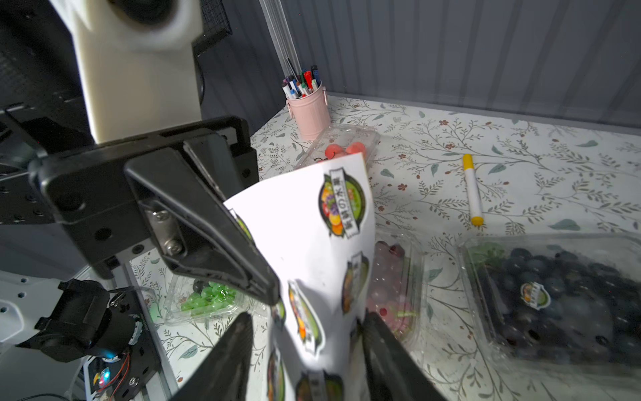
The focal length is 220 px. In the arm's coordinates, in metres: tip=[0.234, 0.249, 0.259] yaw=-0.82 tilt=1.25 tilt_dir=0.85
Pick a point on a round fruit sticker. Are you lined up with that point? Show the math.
Round fruit sticker: at (341, 196)
Where the gripper would land if it went straight down: (312, 325)
Gap right in the picture ≈ 0.023 m
Gap up in the picture ≈ 0.018 m
Picture right, in the arm's axes = (cos(yaw), sin(yaw)) = (cos(-0.82), sin(-0.82)) = (0.682, -0.731)
Picture up, in the arm's axes = (-sin(yaw), cos(yaw)) = (0.731, 0.682)
Move = gap right * picture right + gap up * picture up = 0.023 * (0.682, -0.731) + 0.018 * (0.731, 0.682) = (0.029, -0.005) m
Goal = tip + move = (0.234, 0.249) + (0.029, -0.005) = (0.263, 0.244) m
Length of the move = sqrt(0.029^2 + (-0.005)^2) = 0.029 m
Lined up (within 0.02 m)? 0.029 >= 0.02, so no
